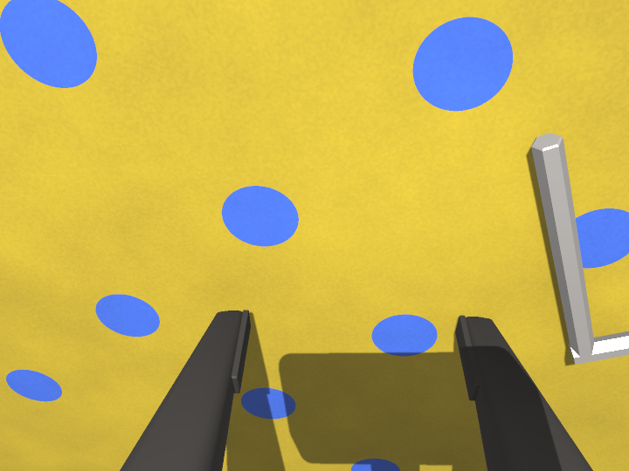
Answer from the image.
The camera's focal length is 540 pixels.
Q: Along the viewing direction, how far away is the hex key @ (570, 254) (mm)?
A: 115
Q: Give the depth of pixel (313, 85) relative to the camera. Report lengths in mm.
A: 100
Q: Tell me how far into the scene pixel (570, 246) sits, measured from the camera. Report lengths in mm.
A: 114
